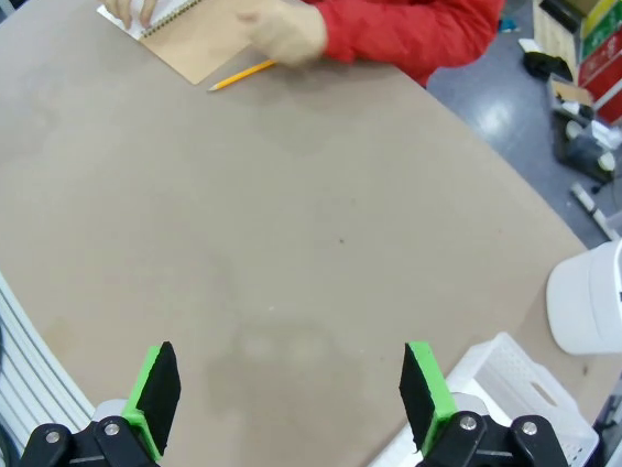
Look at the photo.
### Identify whichever of point (164, 169) and point (128, 454) lies farther from the camera.
Point (164, 169)

### Identify whichever of point (252, 57) and point (569, 33) lies farther from the camera.
Point (569, 33)

### Identify whichever of point (478, 242) and point (129, 351) lies farther from the camera.
Point (478, 242)

### How far off is point (333, 208) from whoever took this picture?
472 millimetres

### I'm wondering how far point (569, 33) is from point (164, 169).
2601 millimetres

### Roughly how far is point (129, 351) from point (478, 242) in the actual scene?
440 millimetres

### Report the point-to-point distance between point (128, 454) and point (252, 57).
540 millimetres

